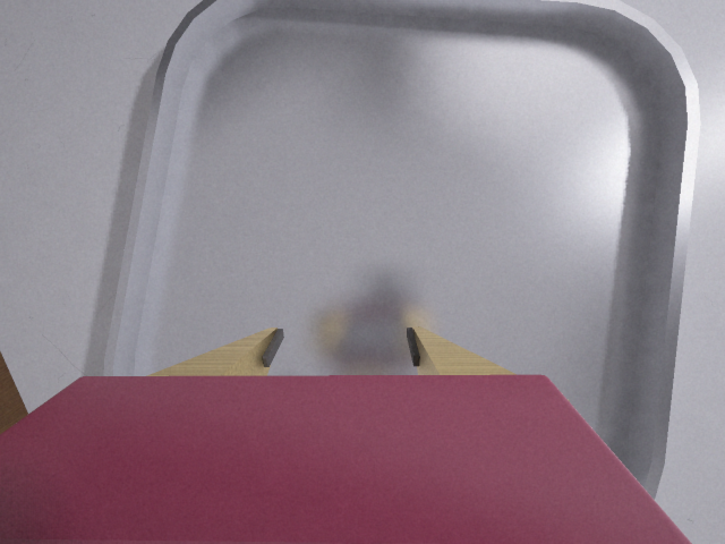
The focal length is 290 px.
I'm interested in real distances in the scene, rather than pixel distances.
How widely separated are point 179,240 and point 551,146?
0.205 metres

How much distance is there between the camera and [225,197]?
0.527 feet

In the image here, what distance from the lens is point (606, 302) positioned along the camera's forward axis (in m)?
0.142

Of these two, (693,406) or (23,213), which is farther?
(23,213)

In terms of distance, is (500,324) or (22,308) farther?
(22,308)

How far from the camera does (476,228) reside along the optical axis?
149mm

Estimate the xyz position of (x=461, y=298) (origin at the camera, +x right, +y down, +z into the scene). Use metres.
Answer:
(0.051, 0.014, 0.148)

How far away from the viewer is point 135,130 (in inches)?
6.71

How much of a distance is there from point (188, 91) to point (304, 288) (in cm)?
13.2

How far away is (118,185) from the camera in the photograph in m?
0.169

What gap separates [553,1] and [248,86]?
16.1 centimetres

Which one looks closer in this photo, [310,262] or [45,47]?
[310,262]

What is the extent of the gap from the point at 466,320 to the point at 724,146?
156 mm

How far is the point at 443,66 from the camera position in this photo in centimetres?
15.5

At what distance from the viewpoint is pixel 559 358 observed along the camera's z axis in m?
0.143

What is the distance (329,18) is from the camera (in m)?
0.161

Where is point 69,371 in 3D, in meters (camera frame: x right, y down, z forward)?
(-0.169, 0.057, 0.166)
